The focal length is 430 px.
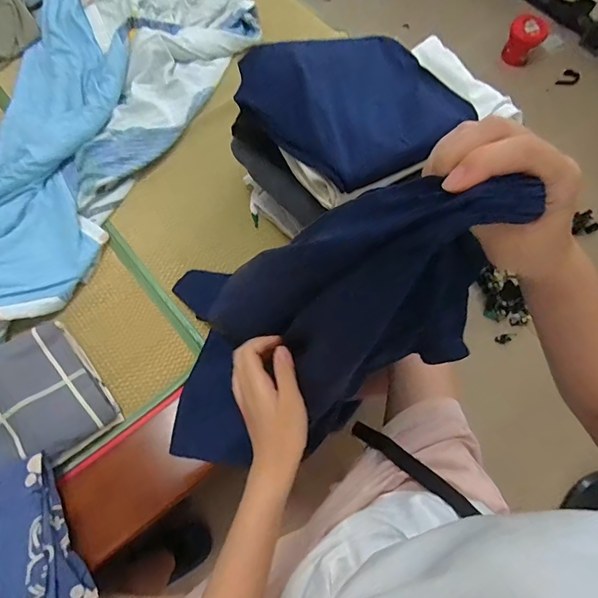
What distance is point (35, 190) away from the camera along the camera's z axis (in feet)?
2.57

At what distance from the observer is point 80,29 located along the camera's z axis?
3.153 feet

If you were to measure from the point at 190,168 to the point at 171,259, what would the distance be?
0.19 meters

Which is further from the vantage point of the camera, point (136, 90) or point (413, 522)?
point (136, 90)

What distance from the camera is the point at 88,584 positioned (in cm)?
53.5

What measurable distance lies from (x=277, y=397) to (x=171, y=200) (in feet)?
1.86

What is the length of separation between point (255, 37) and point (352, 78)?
531mm

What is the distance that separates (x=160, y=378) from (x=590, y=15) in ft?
6.19

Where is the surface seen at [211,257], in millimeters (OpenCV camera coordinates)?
(-160, -77, 784)

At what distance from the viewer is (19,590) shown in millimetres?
500

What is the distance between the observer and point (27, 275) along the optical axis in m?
0.72

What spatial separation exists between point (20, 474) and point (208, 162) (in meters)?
0.60

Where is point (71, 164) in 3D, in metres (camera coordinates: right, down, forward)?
(-0.433, -0.255, 0.813)

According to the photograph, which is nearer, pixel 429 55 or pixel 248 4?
pixel 429 55

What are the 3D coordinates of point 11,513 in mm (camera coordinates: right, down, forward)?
(-363, 270, 539)

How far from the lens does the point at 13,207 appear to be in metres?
0.76

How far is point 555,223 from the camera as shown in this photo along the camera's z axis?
0.23 m

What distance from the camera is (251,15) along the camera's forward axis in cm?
99.3

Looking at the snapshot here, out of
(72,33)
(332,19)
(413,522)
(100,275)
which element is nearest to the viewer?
(413,522)

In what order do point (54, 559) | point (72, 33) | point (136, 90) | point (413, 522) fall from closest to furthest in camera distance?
point (413, 522) < point (54, 559) < point (136, 90) < point (72, 33)

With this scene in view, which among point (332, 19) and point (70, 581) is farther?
point (332, 19)

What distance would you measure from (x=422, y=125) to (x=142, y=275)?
526mm

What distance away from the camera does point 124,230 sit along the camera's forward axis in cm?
79.9
